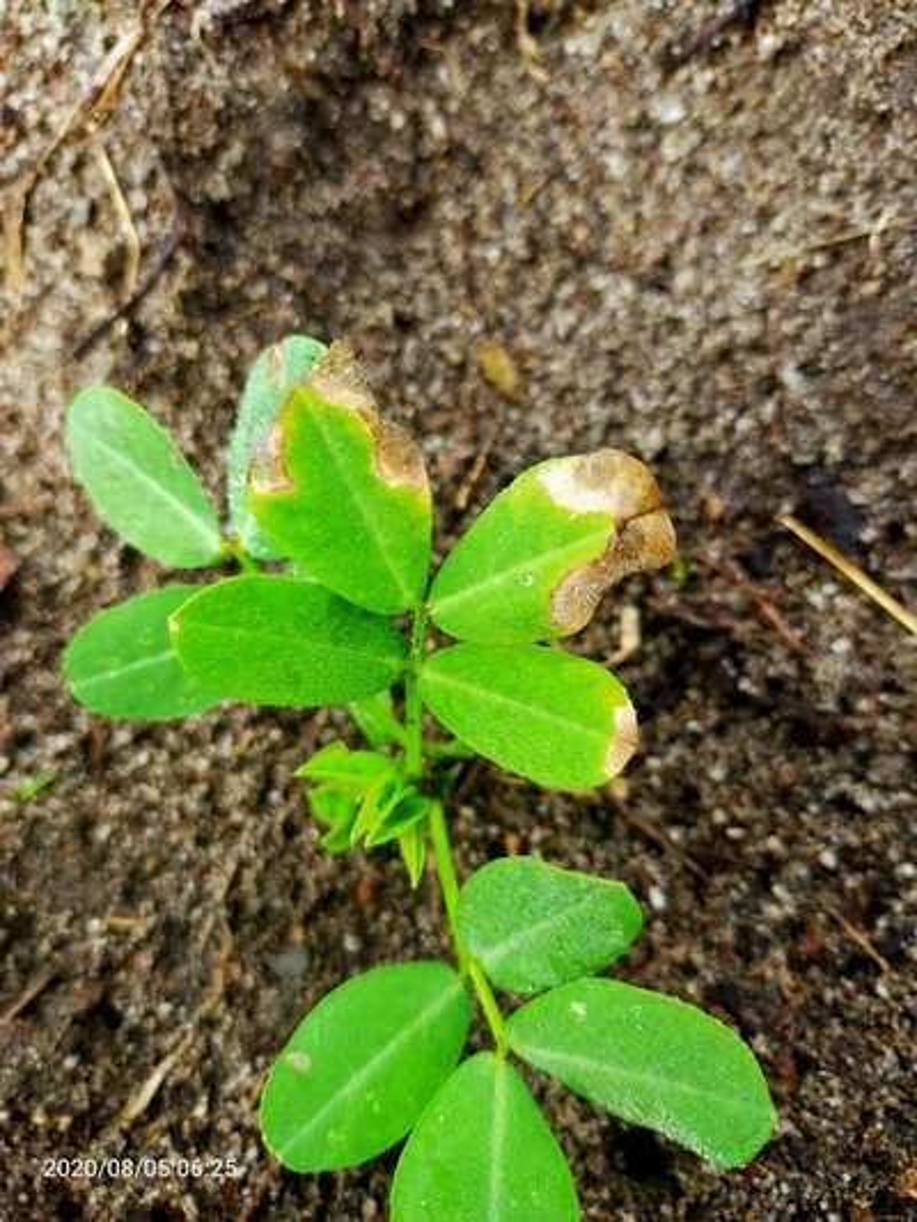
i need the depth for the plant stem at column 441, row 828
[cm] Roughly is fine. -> 21 centimetres.
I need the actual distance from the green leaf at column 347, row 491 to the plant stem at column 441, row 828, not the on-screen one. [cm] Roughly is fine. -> 5 centimetres.
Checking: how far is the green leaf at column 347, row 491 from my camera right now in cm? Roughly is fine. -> 18 centimetres.
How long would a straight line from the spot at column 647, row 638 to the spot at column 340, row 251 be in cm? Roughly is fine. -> 7 centimetres.
